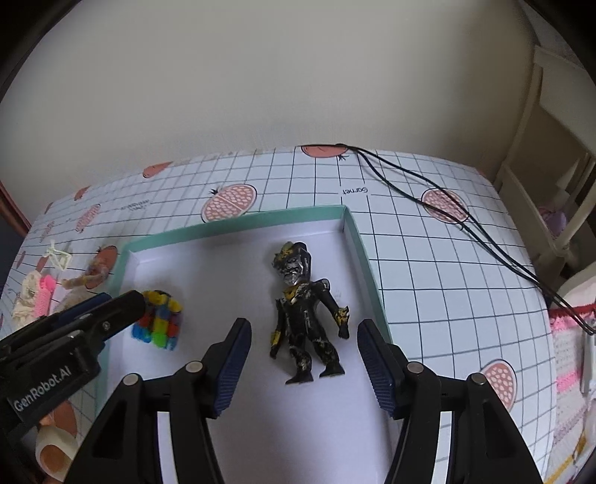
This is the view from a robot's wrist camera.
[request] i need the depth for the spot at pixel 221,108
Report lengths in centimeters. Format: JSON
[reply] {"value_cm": 29.4}
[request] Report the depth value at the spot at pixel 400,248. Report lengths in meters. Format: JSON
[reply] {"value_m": 0.203}
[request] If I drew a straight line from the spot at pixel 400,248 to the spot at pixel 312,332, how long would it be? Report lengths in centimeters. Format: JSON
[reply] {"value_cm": 12.4}
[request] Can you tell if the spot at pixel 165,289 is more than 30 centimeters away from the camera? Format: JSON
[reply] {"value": false}
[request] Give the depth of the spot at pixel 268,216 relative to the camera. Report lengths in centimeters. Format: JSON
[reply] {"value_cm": 19.6}
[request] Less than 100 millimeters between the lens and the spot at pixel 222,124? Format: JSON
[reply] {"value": false}
